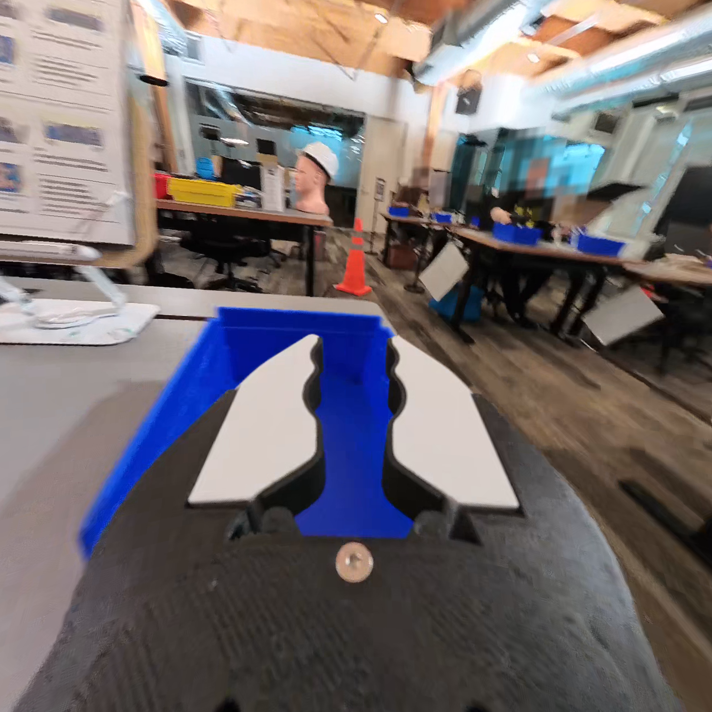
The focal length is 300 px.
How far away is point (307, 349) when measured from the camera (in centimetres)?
11.6

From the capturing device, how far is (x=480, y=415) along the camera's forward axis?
3.43 inches

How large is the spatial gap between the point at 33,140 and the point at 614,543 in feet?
5.634

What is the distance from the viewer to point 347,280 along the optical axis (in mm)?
3089

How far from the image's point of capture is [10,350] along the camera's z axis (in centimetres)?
40.6

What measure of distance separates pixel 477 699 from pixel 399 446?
44 mm

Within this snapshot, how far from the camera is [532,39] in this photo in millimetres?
4390

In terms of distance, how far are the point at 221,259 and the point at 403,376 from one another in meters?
2.405

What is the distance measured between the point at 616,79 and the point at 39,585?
7329mm

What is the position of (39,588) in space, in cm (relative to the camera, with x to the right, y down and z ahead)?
(-20.4, 15.0, 19.3)

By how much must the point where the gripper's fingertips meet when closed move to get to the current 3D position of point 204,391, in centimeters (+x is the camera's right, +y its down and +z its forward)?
(-15.0, 4.2, 15.2)

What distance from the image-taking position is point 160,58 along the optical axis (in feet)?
15.910

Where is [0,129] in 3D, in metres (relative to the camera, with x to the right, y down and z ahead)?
(-0.412, -0.262, 0.346)

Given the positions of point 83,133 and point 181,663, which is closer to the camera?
point 181,663

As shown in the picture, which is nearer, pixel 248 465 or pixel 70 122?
pixel 248 465

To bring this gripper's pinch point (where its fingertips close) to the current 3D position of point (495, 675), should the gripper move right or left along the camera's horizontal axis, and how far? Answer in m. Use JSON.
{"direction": "right", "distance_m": 0.019}

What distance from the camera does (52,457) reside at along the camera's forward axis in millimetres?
275

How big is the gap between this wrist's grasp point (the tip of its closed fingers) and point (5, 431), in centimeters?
38.2

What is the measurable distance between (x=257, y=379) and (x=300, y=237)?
1.851m

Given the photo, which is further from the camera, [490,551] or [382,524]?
[382,524]

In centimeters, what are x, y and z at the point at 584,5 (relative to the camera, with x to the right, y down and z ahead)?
(282.3, -432.2, 368.2)

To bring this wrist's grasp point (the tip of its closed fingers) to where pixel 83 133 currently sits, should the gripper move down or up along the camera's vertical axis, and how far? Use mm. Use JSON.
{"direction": "up", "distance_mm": 266}

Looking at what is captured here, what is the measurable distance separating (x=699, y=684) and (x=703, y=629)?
173 millimetres

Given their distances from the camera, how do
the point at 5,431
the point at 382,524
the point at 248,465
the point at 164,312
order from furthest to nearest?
the point at 164,312 → the point at 5,431 → the point at 382,524 → the point at 248,465

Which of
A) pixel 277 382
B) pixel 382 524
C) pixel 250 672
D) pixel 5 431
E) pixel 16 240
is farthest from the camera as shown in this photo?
pixel 16 240

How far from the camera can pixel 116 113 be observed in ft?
1.226

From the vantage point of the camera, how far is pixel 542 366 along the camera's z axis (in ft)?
7.182
